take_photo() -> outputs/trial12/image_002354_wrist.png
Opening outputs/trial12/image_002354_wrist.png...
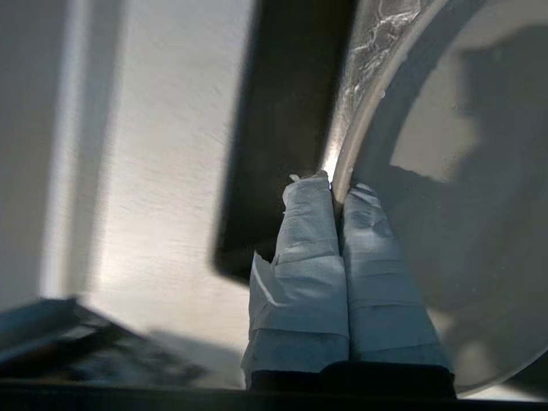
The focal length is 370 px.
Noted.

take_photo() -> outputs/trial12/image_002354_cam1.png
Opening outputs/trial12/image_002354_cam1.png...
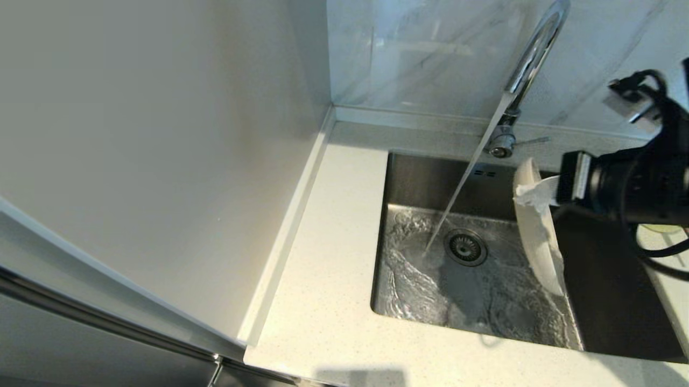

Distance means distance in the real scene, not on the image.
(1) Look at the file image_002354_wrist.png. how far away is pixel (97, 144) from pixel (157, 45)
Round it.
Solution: 0.13 m
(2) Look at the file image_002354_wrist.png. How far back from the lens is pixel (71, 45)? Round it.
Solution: 0.38 m
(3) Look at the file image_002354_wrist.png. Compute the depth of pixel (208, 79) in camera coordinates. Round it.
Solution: 0.34 m
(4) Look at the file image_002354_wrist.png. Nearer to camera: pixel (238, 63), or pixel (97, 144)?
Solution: pixel (238, 63)
